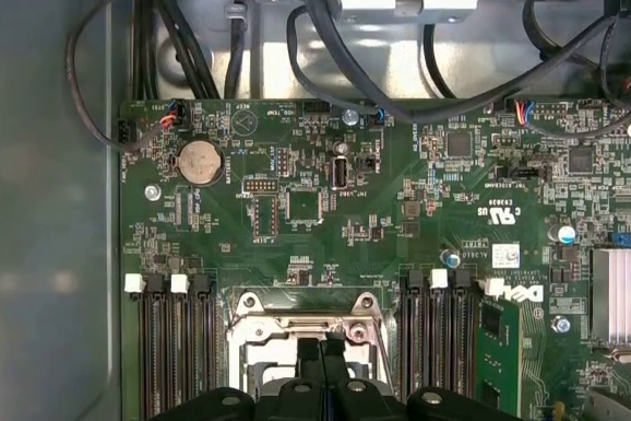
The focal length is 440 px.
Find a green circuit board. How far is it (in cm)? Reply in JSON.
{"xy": [281, 201], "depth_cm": 20.6}
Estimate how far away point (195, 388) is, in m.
0.205
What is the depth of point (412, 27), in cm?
21.8
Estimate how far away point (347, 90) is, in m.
0.217
